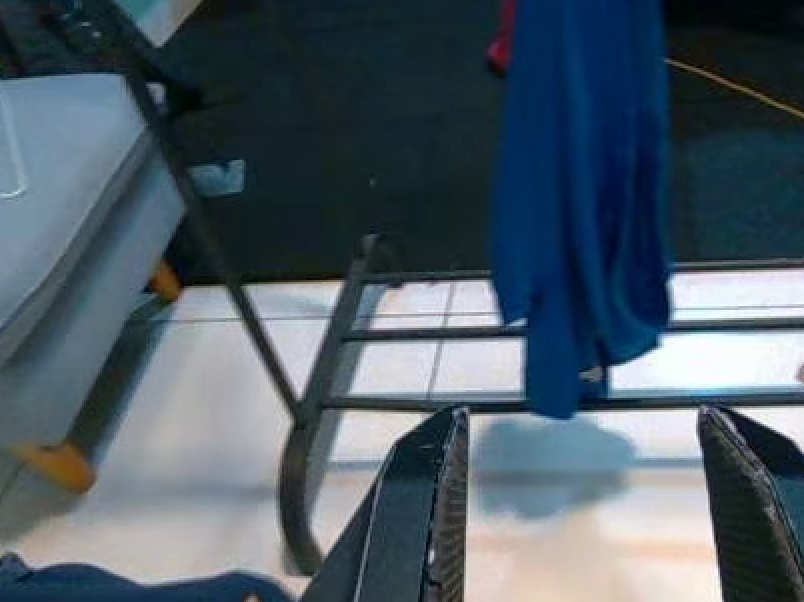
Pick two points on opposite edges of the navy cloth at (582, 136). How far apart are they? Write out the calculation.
Actual size ≈ 12.6 cm
Edges: (503, 136), (665, 136)
Size in the image = 665 − 503 = 162 px
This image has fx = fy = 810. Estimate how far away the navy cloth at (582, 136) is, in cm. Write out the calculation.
Distance from the camera = focal length × actual size ÷ size in the image = 810 × 12.6 ÷ 162 = 63.0 cm
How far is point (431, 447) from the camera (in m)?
0.097
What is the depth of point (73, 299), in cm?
92.1
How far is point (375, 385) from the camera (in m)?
1.109
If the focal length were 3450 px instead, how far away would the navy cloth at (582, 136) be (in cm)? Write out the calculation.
Distance from the camera = focal length × actual size ÷ size in the image = 3450 × 12.6 ÷ 162 = 268.3 cm
